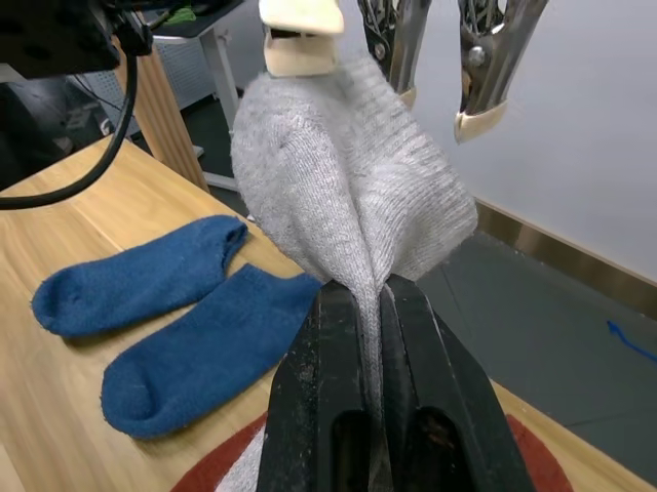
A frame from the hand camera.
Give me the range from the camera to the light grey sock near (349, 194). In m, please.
0.098 m.
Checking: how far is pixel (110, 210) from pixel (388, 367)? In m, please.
0.431 m.
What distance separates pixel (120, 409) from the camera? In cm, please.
24.4 cm.
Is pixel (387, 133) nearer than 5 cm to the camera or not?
No.
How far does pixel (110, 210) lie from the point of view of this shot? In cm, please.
42.3 cm.
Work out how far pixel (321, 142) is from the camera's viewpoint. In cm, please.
10.2 cm.
